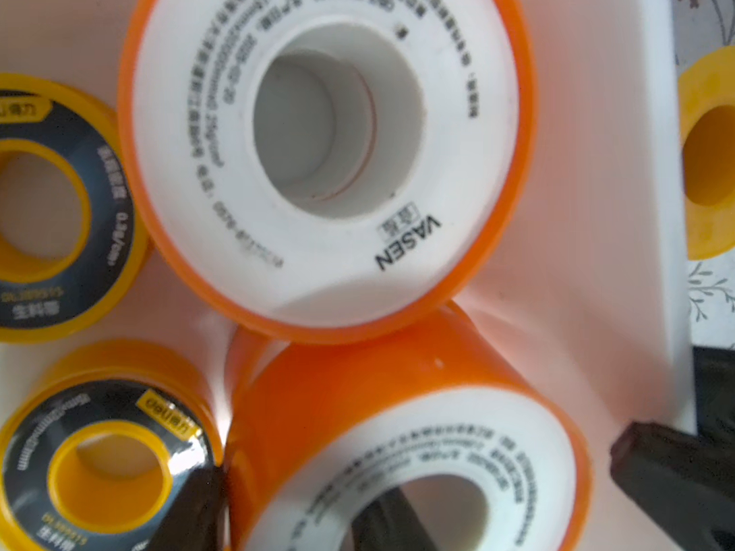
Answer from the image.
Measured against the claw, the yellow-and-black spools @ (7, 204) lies left.
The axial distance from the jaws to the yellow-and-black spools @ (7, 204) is 1.4 inches.
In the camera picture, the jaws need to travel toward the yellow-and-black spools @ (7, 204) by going up.
